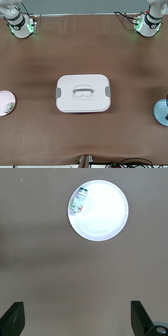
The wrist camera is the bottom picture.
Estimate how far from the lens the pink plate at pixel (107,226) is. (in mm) I'd say 577 mm.
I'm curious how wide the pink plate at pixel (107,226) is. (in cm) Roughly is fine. Somewhere near 19 cm.
